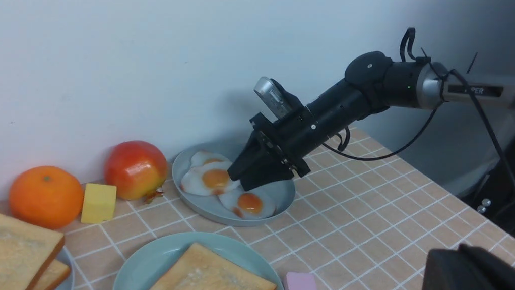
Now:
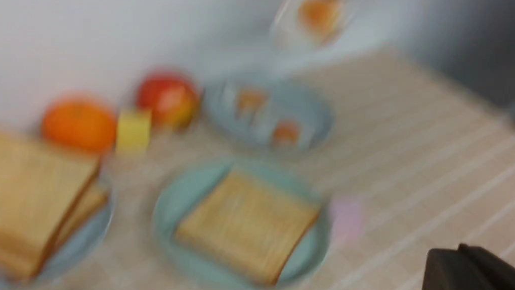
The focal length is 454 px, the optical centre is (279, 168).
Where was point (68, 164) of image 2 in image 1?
[31, 237]
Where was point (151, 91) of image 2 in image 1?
[119, 162]
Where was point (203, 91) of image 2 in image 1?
[170, 163]
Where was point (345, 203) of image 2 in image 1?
[302, 276]
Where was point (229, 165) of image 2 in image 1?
[191, 237]
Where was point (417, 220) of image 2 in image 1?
out of view
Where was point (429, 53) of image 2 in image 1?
[387, 127]
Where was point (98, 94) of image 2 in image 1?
[66, 164]
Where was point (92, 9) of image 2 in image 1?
[68, 88]
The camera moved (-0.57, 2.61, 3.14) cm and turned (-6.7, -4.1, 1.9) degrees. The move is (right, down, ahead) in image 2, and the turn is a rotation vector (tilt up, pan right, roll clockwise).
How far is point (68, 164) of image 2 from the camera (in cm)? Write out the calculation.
Match in image 1: (31, 237)
Lens distortion: small
Corrected for the turn = (31, 237) rotated by (6.7, 4.1, -1.9) degrees = (76, 189)
Parallax in y = 189 - 164 = 25 px
Pixels from centre = 189 - 168 = 21 px
Depth = (focal length · move down - pixels from centre · move ahead) / parallax = (454 · 2.61 - 21 · 3.14) / 25 = (1184.94 - 65.94) / 25 = 1119 / 25 = 44.8 cm
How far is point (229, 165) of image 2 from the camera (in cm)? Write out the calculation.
Match in image 1: (191, 237)
Lens distortion: small
Corrected for the turn = (191, 237) rotated by (6.7, 4.1, -1.9) degrees = (227, 185)
Parallax in y = 185 - 165 = 20 px
Pixels from centre = 185 - 168 = 17 px
Depth = (focal length · move down - pixels from centre · move ahead) / parallax = (454 · 2.61 - 17 · 3.14) / 20 = (1184.94 - 53.38) / 20 = 1131.56 / 20 = 56.6 cm
